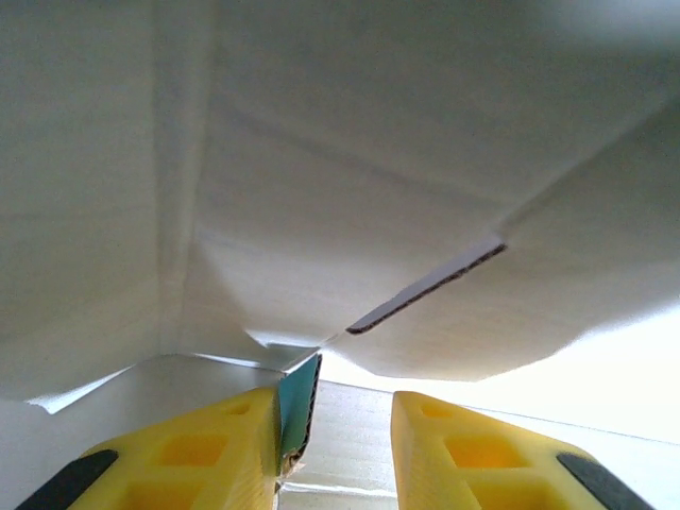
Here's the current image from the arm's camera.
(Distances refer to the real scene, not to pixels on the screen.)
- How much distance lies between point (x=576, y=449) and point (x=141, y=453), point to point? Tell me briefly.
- distance from point (x=576, y=449) to point (x=141, y=453) is roughly 7 cm
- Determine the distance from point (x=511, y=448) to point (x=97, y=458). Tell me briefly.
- distance from point (x=511, y=448) to point (x=97, y=458) is roughly 6 cm
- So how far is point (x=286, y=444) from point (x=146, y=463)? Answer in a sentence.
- Measured in 3D, the distance from point (x=286, y=444) to point (x=146, y=463) is 3 cm.
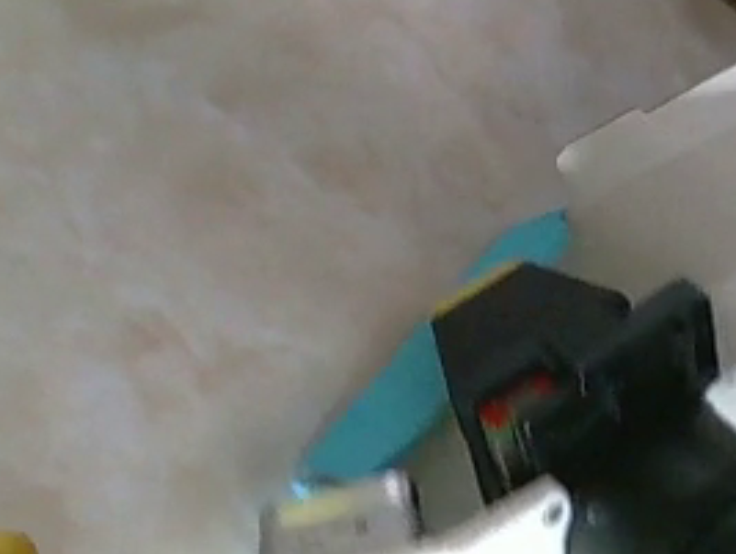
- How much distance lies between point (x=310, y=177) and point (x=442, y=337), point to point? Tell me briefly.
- distance from point (x=310, y=177) to point (x=442, y=337) is roughly 8 cm
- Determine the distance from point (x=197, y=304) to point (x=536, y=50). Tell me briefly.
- distance from point (x=197, y=304) to point (x=536, y=50) is roughly 19 cm
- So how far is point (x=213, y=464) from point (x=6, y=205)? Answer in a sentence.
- Measured in 3D, the distance from point (x=213, y=464) to point (x=6, y=205) is 9 cm.
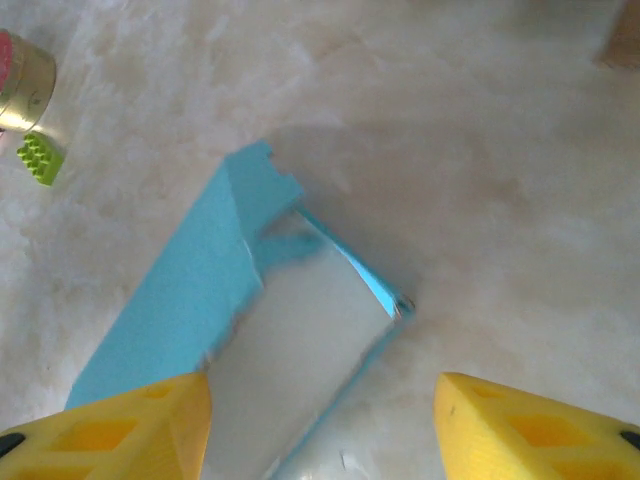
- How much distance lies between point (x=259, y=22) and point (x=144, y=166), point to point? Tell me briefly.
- distance from point (x=259, y=22) to point (x=144, y=166) is roughly 14 cm
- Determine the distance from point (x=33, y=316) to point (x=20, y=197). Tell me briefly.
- distance from point (x=33, y=316) to point (x=20, y=197) is roughly 14 cm
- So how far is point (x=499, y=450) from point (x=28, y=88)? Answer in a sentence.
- Measured in 3D, the distance from point (x=499, y=450) to point (x=28, y=88) is 50 cm.
